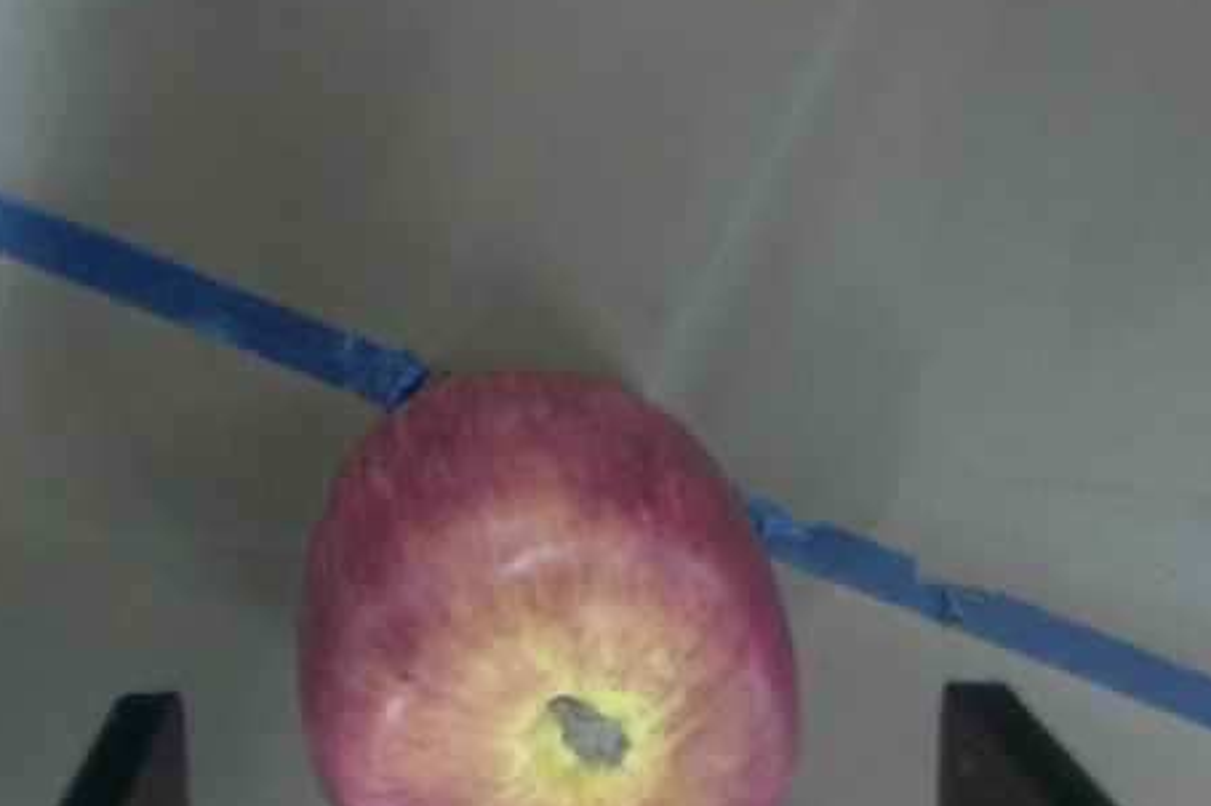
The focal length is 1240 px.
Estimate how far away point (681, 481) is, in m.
0.17
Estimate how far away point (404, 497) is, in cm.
16.4
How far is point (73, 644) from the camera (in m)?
0.22
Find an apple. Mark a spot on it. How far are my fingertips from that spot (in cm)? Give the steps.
Where the fingertips would meet: at (554, 713), depth ≈ 16.0 cm
Apple: at (548, 657), depth ≈ 14.9 cm
Forward = object depth - fingertip depth = 14.9 - 16.0 = -1.1 cm
Right of the fingertips ≈ -0.2 cm
Down from the fingertips ≈ -1.1 cm
Straight-line distance = √(forward² + right² + down²) = √((-1.1)² + (-0.2)² + (-1.1)²) = 1.6 cm
